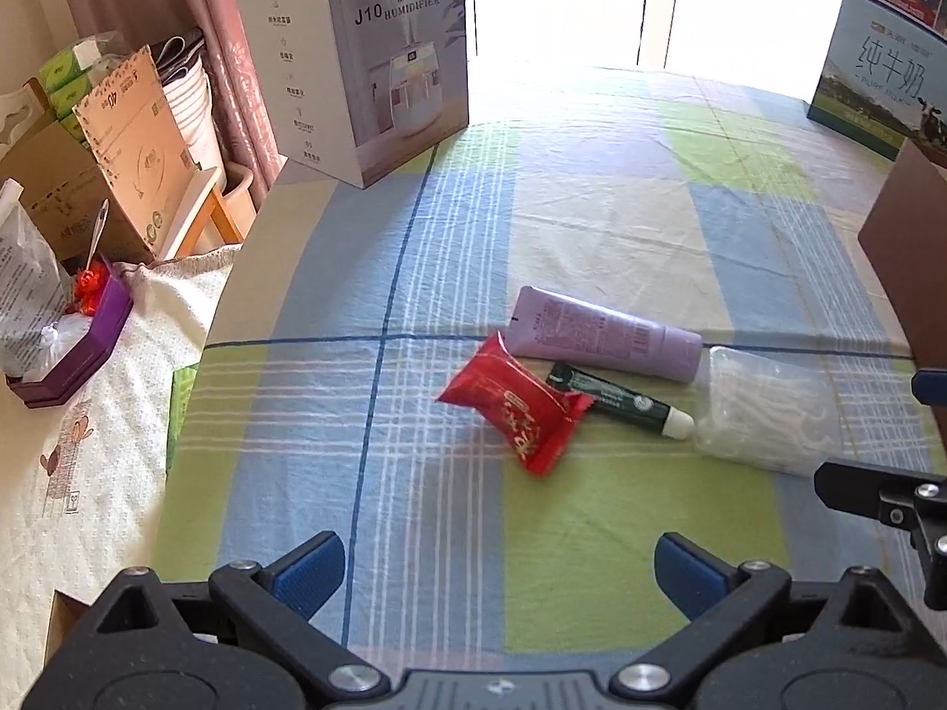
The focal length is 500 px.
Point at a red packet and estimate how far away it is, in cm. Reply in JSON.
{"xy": [537, 418], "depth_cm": 23.6}
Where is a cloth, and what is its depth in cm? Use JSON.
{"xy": [103, 436], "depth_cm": 56.6}
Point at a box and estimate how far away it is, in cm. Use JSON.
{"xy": [360, 78], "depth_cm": 28.1}
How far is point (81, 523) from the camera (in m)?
0.500
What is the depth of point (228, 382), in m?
0.275
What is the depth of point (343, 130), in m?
0.312
